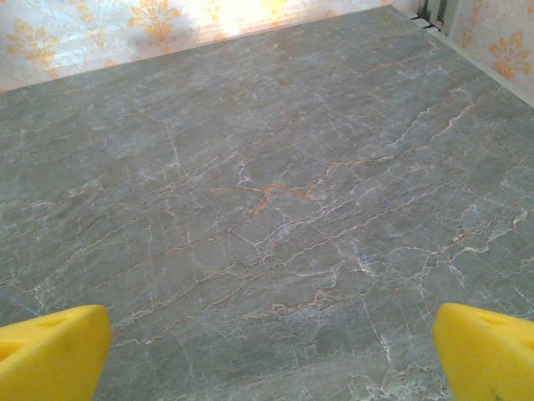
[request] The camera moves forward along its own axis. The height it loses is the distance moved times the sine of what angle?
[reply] 48°
